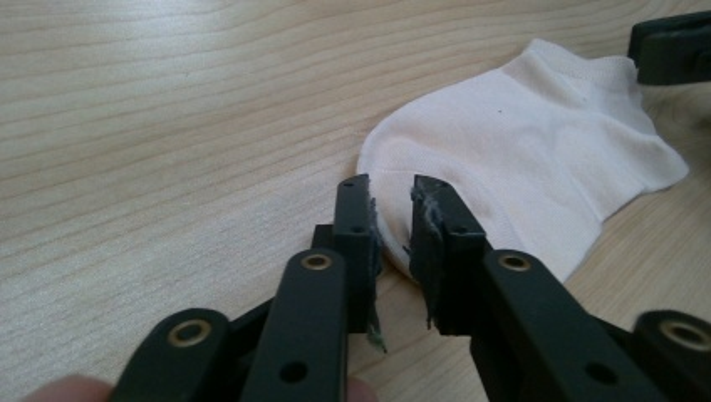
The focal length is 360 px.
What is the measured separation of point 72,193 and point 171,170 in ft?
0.075

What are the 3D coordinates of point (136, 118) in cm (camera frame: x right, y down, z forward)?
(-6.2, -2.3, 10.3)

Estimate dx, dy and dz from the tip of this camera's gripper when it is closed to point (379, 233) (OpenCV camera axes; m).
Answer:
(-0.004, 0.002, -0.016)

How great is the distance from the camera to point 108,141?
0.318 ft

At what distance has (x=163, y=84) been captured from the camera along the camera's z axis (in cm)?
11.1

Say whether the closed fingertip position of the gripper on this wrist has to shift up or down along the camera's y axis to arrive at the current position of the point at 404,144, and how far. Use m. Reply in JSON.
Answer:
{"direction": "up", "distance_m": 0.025}

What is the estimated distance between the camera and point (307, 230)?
0.104m

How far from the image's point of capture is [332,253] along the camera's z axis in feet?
0.235

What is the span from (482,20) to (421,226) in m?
0.158

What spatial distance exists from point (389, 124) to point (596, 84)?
0.135 meters

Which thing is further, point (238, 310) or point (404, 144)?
point (404, 144)

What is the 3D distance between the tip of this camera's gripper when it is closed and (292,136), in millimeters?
41

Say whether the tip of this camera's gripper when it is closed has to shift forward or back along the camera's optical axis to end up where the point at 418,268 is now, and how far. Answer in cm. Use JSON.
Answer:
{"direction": "back", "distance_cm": 2.5}

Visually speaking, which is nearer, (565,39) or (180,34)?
(180,34)

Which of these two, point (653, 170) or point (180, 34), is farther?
point (653, 170)

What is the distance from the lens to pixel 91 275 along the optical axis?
0.081 metres

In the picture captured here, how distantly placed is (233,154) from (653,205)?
0.183m

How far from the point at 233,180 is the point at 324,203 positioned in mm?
27

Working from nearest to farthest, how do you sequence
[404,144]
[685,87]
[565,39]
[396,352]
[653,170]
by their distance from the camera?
[396,352]
[404,144]
[653,170]
[565,39]
[685,87]

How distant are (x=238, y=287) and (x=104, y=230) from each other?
3.5 cm

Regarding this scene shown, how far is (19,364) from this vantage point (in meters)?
0.070

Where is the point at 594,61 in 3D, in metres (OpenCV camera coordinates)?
(0.128, -0.074, 0.191)

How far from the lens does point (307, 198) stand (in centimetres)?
10.9

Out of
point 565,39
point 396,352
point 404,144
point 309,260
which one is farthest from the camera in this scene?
point 565,39

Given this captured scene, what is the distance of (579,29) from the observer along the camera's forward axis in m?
0.228

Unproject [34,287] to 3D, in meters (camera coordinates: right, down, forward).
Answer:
(-0.068, 0.019, 0.077)

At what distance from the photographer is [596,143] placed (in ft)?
0.535
